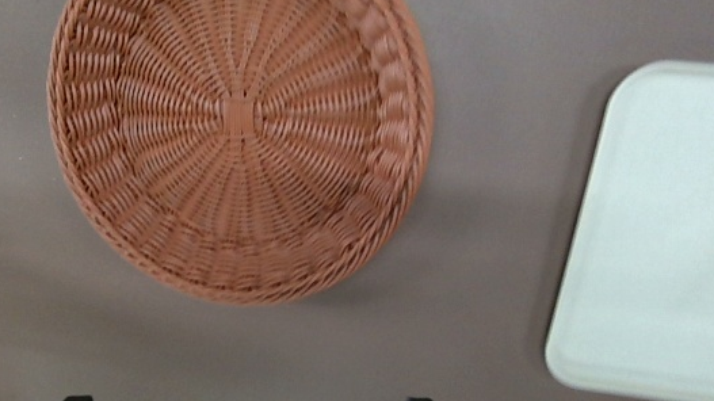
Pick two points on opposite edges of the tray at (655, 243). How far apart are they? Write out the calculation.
True size ≈ 26.9 cm
Edge pixels: (633, 72), (633, 396)
Size in the image = 396 − 72 = 324 px
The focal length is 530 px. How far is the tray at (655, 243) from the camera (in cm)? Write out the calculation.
Depth = focal length × true size / size in the image = 530 × 26.9 / 324 = 44.0 cm
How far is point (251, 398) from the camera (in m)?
0.520
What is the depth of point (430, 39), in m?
0.397
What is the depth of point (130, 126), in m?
0.445
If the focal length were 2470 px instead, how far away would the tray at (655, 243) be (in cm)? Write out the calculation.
Depth = focal length × true size / size in the image = 2470 × 26.9 / 324 = 205.1 cm
